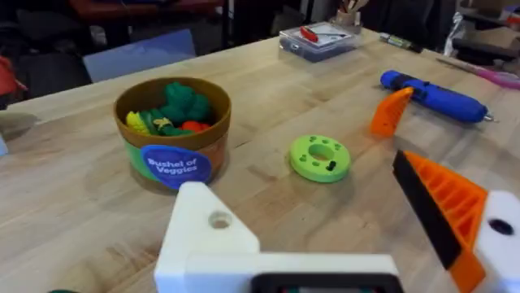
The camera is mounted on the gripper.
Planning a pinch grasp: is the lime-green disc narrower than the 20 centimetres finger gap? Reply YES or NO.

YES

